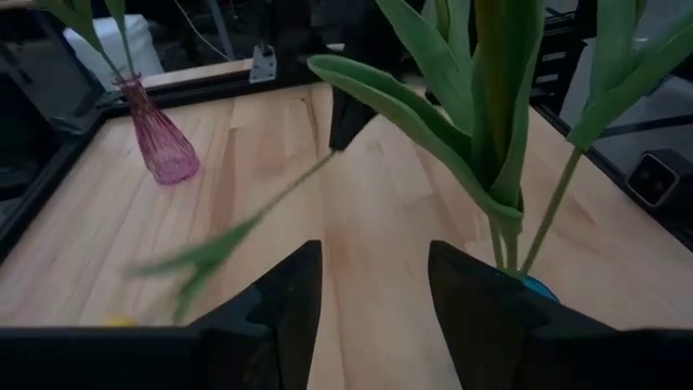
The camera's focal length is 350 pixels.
Input: Alignment to the green leaf at <617, 16>, two components please: lateral and vertical. In cm, please. Use a full sentence.
Output: Centering the claw on the green leaf at <617, 16> means moving it 10.6 cm right and 7.8 cm up.
Input: Camera-to-green leaf at <617, 16> range, in cm? Use a full sentence.
Output: The green leaf at <617, 16> is at a depth of 15.0 cm.
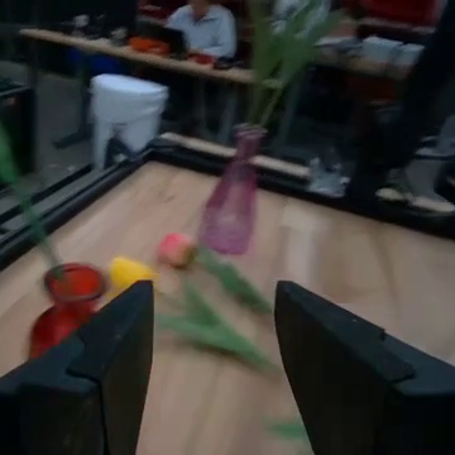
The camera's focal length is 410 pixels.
Input: Camera-to-red vase at <75, 291> range, in cm? Use a full sentence.
Output: The red vase at <75, 291> is at a depth of 23.0 cm.
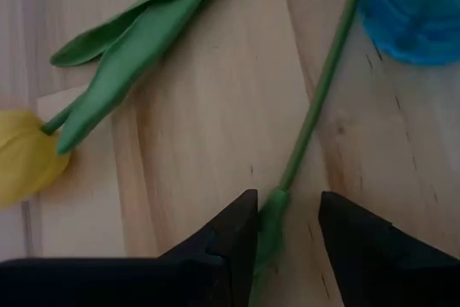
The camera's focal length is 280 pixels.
Input: Camera-to-yellow tulip at <28, 165> range, in cm? Use a full sentence.
Output: The yellow tulip at <28, 165> is at a depth of 11.8 cm.
